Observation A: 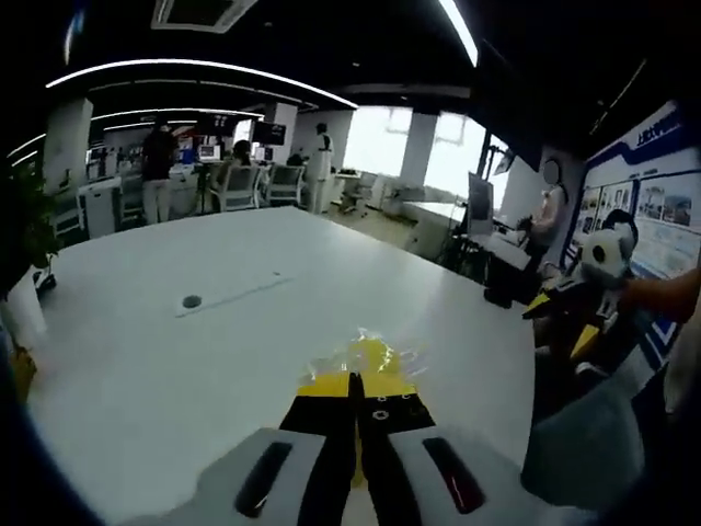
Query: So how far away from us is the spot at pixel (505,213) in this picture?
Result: The spot at pixel (505,213) sits about 3.70 metres away.
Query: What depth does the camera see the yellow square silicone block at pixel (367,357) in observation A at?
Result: Approximately 0.30 metres.
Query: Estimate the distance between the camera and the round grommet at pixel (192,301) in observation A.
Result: Roughly 0.36 metres.
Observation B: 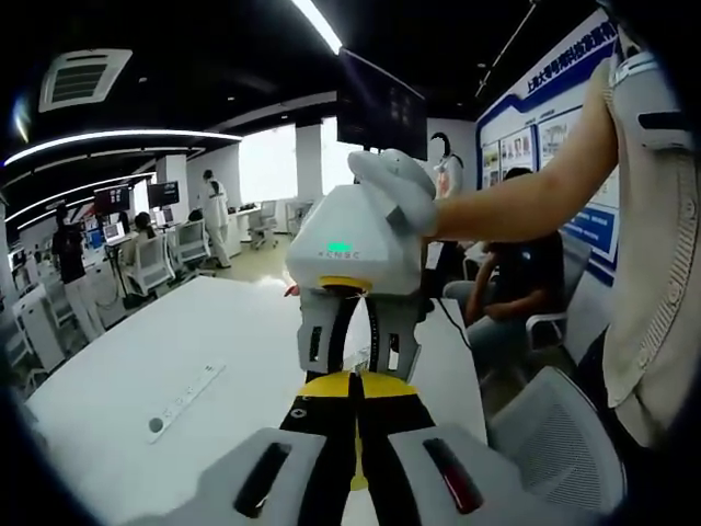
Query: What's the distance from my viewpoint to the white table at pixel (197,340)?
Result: Roughly 0.53 metres.
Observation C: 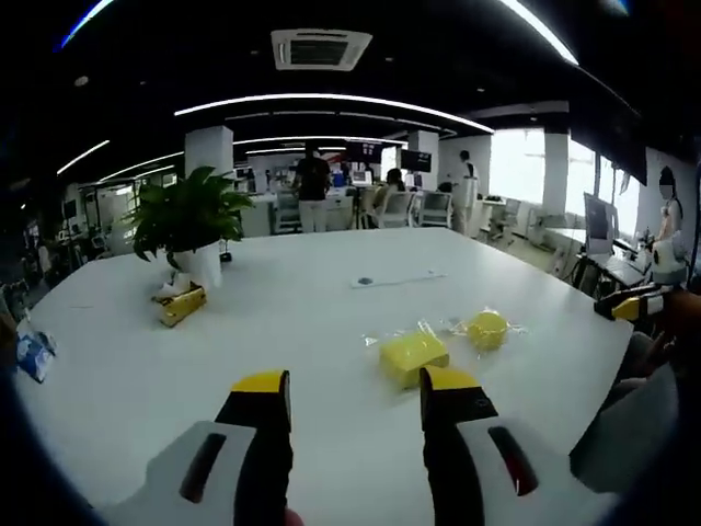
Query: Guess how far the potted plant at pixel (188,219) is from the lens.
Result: The depth is 0.43 metres.
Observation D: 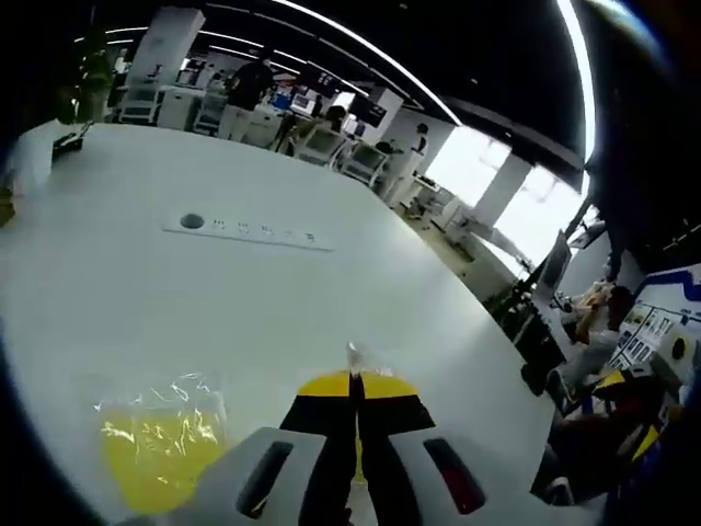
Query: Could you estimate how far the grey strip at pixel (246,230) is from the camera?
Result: I'd estimate 0.34 metres.
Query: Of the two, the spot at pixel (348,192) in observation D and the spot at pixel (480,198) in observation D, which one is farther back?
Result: The spot at pixel (480,198) in observation D is the more distant one.
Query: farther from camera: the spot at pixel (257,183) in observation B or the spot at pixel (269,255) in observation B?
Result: Probably the spot at pixel (257,183) in observation B.
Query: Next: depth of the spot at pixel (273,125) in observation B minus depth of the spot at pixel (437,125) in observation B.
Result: Just about 0.69 metres.
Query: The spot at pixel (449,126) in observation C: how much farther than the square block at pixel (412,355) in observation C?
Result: 5.08 metres farther.
